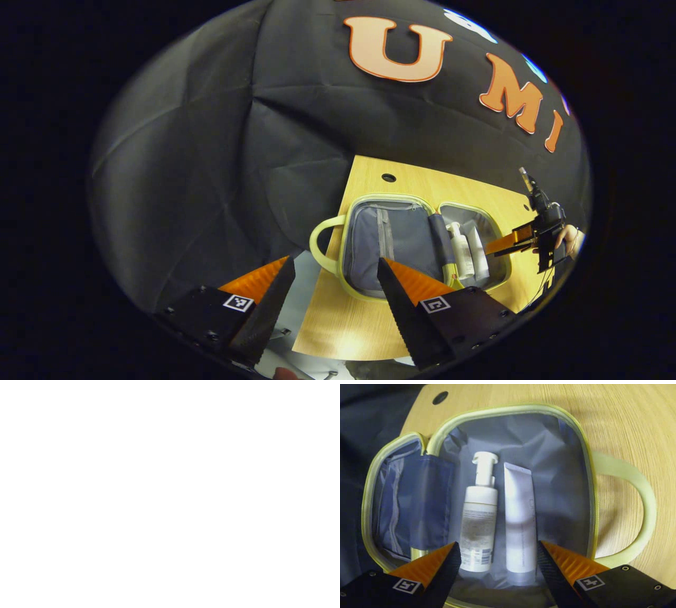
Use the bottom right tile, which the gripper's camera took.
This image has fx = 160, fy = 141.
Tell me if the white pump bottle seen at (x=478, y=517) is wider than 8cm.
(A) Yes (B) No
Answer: B
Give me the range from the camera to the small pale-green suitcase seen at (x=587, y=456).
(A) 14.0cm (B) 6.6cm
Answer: A
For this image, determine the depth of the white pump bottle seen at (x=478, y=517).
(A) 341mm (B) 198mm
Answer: B
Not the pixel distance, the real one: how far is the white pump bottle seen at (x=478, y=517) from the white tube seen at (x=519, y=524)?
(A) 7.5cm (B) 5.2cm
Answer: B
